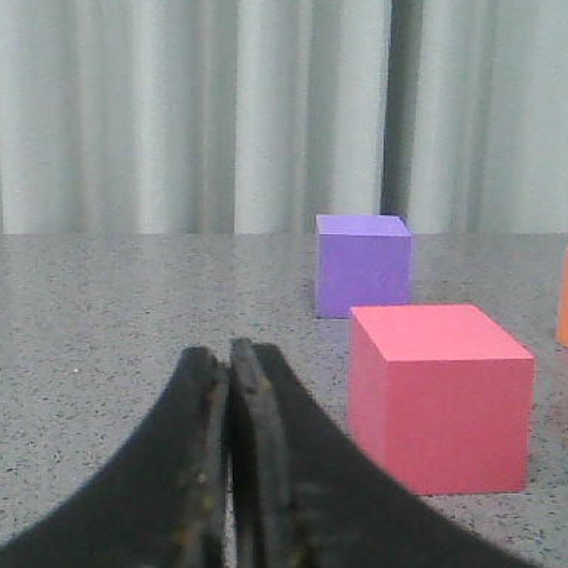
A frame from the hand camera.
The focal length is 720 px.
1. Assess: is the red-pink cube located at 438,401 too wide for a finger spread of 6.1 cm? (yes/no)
yes
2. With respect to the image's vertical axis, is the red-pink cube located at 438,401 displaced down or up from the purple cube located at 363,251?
down
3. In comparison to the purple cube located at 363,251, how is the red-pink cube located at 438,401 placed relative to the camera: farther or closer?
closer
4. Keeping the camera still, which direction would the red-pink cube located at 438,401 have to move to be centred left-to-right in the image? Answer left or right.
left
